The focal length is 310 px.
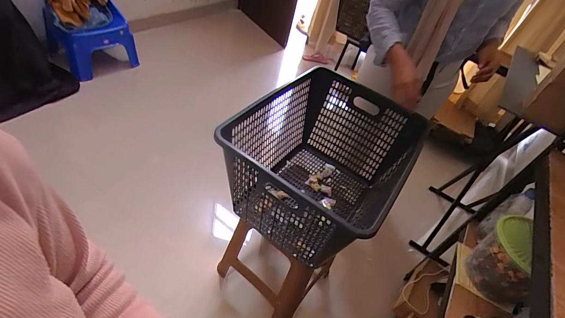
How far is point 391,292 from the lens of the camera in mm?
1590

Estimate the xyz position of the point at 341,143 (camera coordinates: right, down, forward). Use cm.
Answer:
(22.8, -5.8, 121.0)

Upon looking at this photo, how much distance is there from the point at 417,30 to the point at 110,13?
1904 mm

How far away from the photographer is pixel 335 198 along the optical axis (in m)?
1.121

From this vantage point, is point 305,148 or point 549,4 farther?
point 549,4

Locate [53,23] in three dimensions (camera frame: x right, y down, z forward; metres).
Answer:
(-1.338, -0.793, 1.841)

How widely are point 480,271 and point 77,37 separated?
93.89 inches

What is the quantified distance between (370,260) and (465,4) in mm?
1197

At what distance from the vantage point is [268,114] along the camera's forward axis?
95.9cm

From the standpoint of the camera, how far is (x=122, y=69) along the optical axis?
226.8 centimetres

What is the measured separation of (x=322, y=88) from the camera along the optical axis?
1.154 metres

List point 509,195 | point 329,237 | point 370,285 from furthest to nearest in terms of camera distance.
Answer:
point 370,285, point 509,195, point 329,237

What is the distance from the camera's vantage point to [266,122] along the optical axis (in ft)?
3.157

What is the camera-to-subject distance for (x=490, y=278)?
916mm

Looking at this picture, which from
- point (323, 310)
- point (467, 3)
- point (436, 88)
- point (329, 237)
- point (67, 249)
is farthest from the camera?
point (323, 310)

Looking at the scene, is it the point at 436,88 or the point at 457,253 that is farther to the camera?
the point at 436,88

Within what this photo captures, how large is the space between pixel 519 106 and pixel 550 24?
1689mm

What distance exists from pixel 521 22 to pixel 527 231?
1.924 metres

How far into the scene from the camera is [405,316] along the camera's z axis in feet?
4.009

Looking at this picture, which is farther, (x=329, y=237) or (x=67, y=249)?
(x=329, y=237)

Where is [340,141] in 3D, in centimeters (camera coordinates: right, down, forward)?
(22.4, -6.8, 120.8)

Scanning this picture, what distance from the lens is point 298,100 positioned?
1084mm

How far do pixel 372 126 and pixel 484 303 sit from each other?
0.633m
